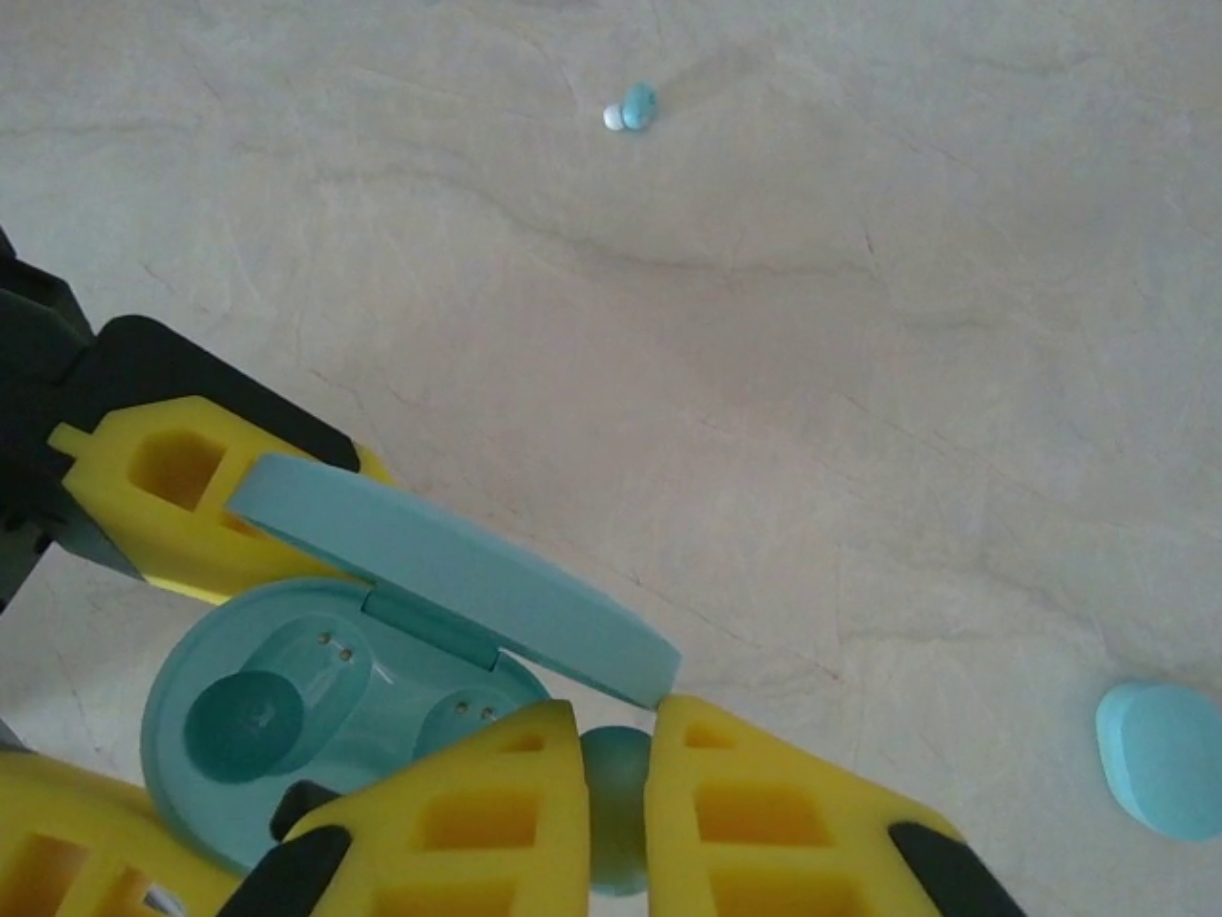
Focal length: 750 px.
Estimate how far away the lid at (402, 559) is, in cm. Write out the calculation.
Physical size ≈ 5.4 cm
Opposite edges: (244, 480), (668, 692)
Apparent size = √((668 − 244)² + (692 − 480)²) = 474 px
Distance = focal length × physical size / apparent size = 750 × 5.4 / 474 = 8.5 cm
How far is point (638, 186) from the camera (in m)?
0.370
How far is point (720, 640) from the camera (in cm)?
33.8
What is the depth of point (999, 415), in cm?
33.9
